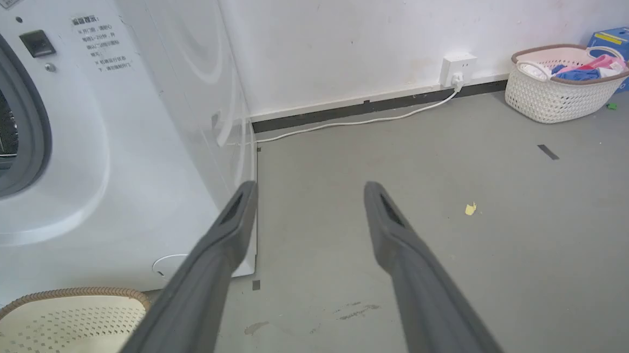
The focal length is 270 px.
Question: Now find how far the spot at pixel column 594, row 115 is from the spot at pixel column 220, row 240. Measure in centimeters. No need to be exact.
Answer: Somewhere around 125 centimetres.

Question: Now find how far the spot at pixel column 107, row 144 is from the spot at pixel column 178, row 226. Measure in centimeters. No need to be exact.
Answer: Somewhere around 16 centimetres.

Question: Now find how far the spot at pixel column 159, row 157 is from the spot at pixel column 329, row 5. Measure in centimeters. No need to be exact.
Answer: Somewhere around 64 centimetres.

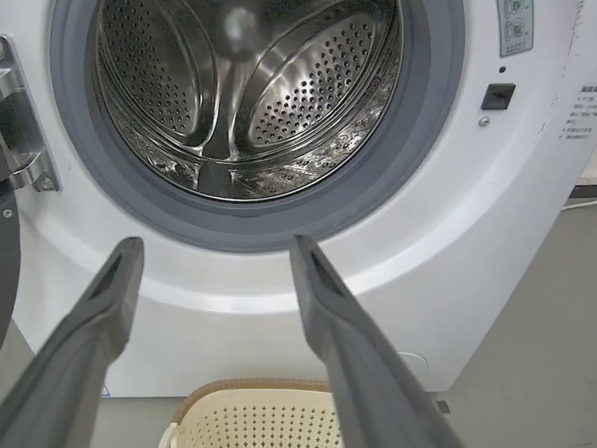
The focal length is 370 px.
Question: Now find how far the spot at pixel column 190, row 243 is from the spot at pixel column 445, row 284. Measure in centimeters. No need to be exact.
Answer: Somewhere around 30 centimetres.

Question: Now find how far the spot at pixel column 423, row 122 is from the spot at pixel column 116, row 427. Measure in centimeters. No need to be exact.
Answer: Somewhere around 60 centimetres.

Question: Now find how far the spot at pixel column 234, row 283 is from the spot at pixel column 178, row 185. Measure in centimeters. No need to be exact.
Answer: Somewhere around 14 centimetres.

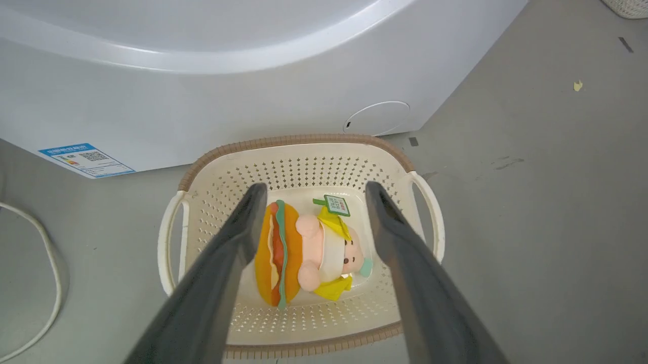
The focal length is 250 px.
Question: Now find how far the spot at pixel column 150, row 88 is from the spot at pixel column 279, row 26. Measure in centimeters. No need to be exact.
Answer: Somewhere around 16 centimetres.

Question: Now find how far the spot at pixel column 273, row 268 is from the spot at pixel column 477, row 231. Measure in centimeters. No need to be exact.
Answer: Somewhere around 40 centimetres.

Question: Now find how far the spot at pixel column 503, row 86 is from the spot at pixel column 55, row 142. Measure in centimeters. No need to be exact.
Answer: Somewhere around 88 centimetres.

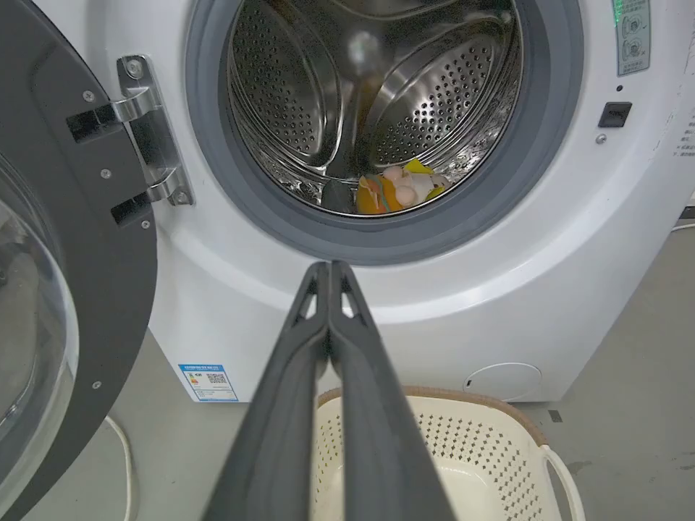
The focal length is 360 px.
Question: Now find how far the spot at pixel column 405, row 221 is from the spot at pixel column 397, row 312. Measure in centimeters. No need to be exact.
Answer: Somewhere around 12 centimetres.

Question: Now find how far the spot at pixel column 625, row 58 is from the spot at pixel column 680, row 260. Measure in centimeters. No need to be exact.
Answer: Somewhere around 85 centimetres.

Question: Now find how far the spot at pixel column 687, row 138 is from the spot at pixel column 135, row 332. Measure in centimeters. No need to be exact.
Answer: Somewhere around 55 centimetres.

